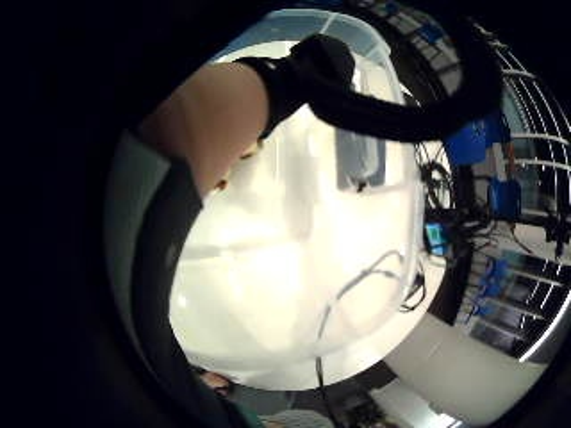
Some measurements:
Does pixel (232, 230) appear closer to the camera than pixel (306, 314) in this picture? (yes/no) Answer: Yes.
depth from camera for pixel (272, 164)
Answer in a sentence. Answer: Its depth is about 0.199 metres.
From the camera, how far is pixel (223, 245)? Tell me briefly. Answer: 0.179 metres from the camera.
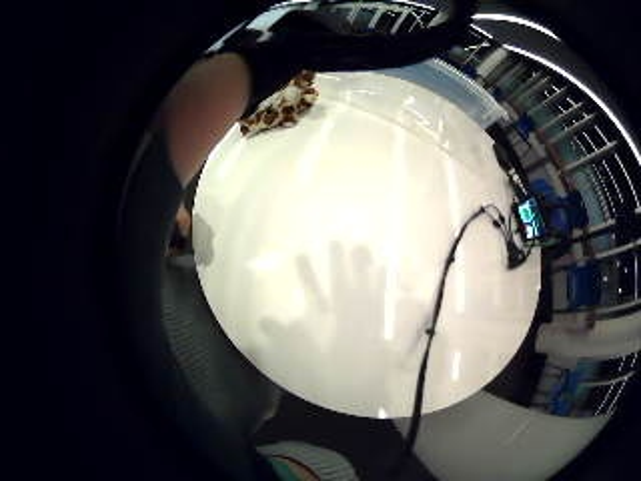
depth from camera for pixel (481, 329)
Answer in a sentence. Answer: Its depth is about 0.250 metres.
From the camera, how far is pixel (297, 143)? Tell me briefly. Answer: 0.231 metres from the camera.
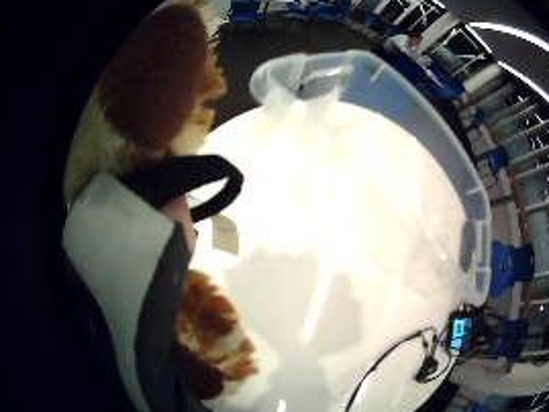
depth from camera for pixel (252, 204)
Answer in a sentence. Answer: Its depth is about 0.259 metres.
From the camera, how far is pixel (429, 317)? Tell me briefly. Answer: 0.221 metres from the camera.
